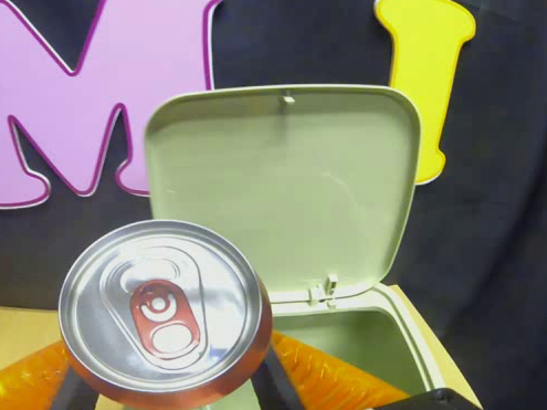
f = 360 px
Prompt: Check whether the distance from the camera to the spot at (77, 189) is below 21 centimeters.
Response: nope

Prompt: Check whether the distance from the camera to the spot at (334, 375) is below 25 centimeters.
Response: yep

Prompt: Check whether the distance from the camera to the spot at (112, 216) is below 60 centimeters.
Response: yep

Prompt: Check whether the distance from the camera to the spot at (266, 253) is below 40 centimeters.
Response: yep

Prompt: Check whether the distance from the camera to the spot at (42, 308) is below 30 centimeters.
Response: nope

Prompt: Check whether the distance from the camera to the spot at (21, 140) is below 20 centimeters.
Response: nope

